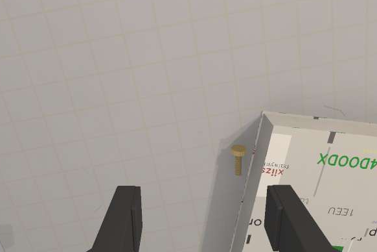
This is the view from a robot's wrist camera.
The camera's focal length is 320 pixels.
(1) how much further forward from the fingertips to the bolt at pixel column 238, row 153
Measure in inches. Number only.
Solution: 5.6
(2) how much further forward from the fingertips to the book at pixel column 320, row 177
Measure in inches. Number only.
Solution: 5.0
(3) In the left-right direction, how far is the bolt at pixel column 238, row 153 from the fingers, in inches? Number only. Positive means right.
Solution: 1.7
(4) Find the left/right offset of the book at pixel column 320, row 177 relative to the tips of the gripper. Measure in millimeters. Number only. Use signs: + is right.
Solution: 111
